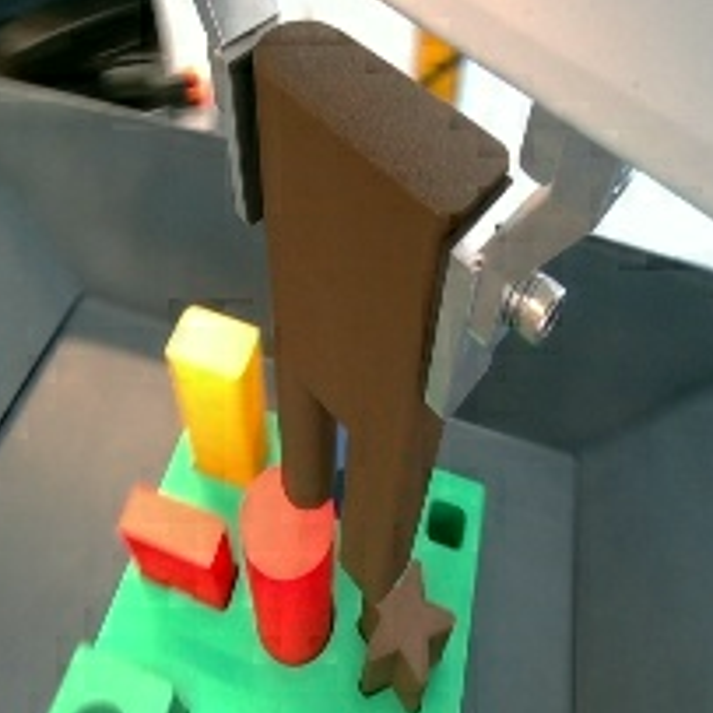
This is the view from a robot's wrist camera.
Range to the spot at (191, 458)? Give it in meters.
0.406

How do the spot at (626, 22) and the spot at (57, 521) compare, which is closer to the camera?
spot at (626, 22)

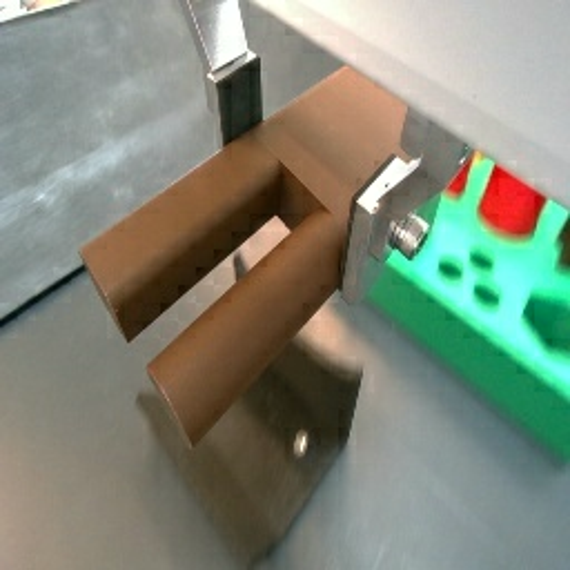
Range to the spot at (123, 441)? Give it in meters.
0.273

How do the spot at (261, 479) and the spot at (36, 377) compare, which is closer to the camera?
spot at (261, 479)

